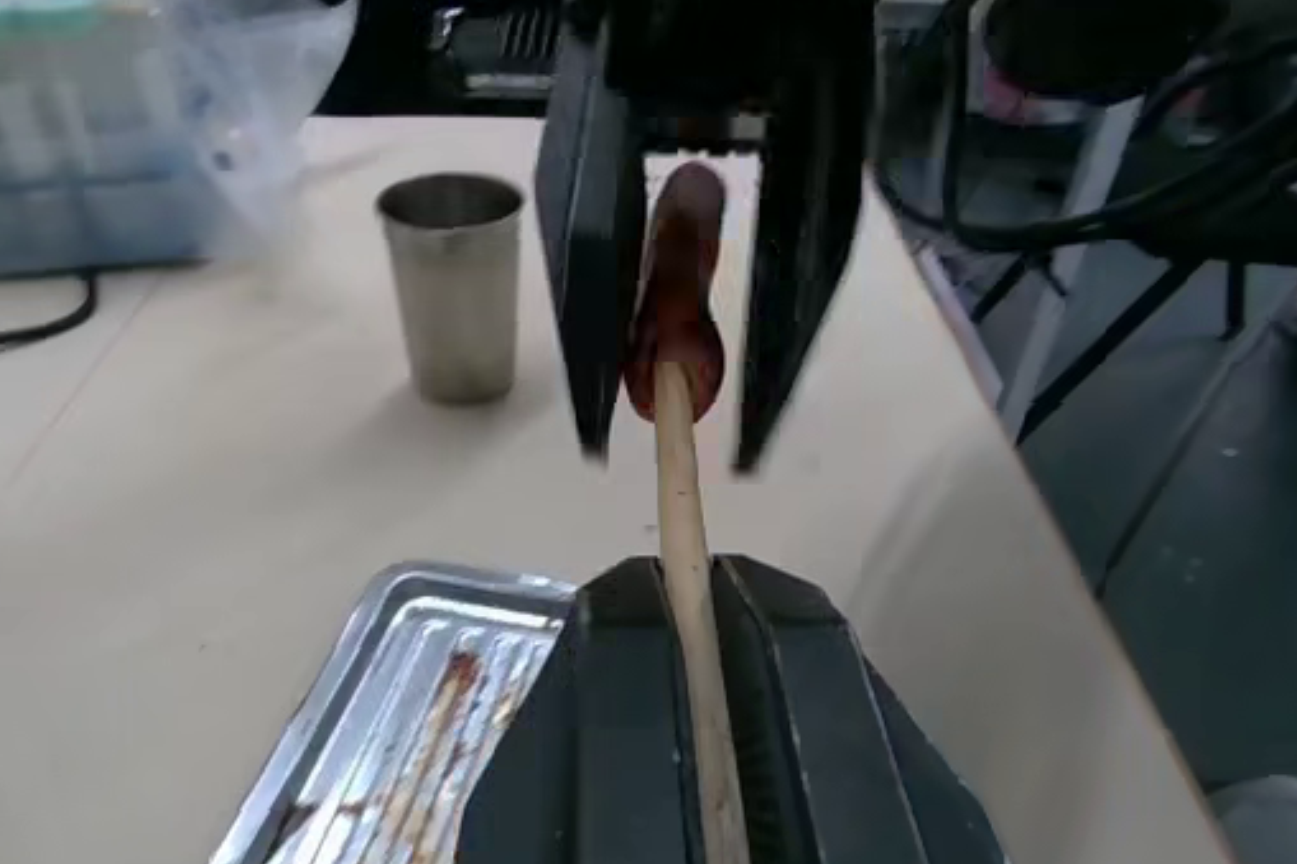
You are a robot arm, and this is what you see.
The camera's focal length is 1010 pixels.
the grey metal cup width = 2.0 inches.
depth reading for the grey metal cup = 16.0 inches.
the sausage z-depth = 5.6 inches.
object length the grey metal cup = 3.9 inches.
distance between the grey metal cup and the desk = 6.4 inches.
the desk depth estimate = 14.8 inches.
